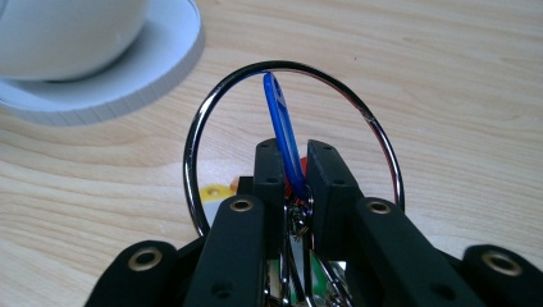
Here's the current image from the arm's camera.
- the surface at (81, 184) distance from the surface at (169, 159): 53 mm.
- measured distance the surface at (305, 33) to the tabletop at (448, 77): 119 mm.
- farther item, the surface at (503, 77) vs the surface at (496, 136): The surface at (503, 77).
